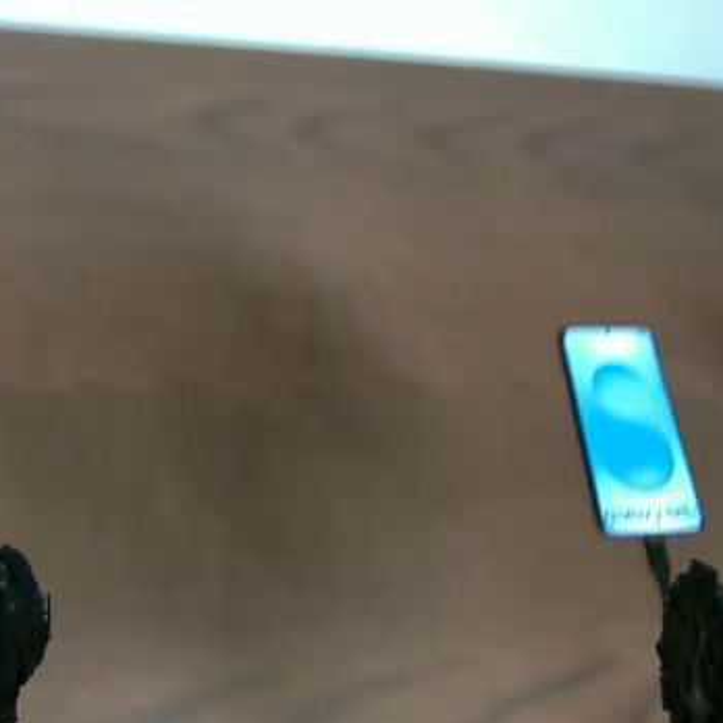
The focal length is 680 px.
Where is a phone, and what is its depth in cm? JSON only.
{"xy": [645, 495], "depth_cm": 46.7}
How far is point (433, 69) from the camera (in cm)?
64.0
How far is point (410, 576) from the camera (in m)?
0.431
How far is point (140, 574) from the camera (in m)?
0.412
